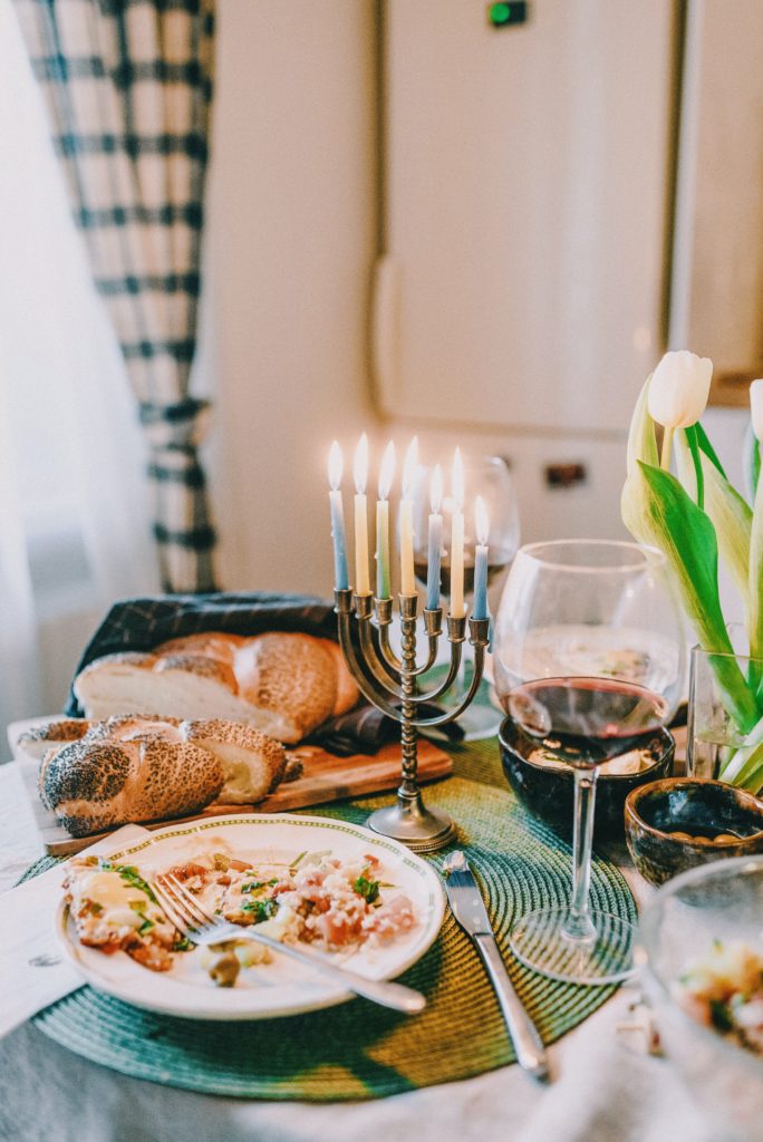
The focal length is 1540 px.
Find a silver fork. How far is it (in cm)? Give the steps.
Pixel: (229, 931)
Edges: (153, 888), (423, 1008)
Span in the image = √((423 − 153)² + (1008 − 888)²) = 295 px
True span ≈ 17.2 cm
Distance = focal length × true span / span in the image = 1540 × 17.2 / 295 = 89.8 cm
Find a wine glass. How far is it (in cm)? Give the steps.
Pixel: (586, 710)
Edges: (576, 981), (592, 542)
Span in the image = √((592 − 576)² + (981 − 542)²) = 439 px
True span ≈ 24.8 cm
Distance = focal length × true span / span in the image = 1540 × 24.8 / 439 = 87.0 cm
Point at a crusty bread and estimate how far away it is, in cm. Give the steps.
Pixel: (225, 681)
Edges: (75, 681), (353, 681)
Span in the image = 353 − 75 = 278 px
True span ≈ 22.9 cm
Distance = focal length × true span / span in the image = 1540 × 22.9 / 278 = 126.9 cm
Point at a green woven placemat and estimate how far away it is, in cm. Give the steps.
Pixel: (361, 1026)
Edges: (96, 1062), (617, 874)
Span in the image = √((617 − 96)² + (1062 − 874)²) = 554 px
True span ≈ 30.8 cm
Distance = focal length × true span / span in the image = 1540 × 30.8 / 554 = 85.6 cm
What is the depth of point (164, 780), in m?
1.067
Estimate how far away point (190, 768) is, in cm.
107.8
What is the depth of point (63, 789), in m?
1.053
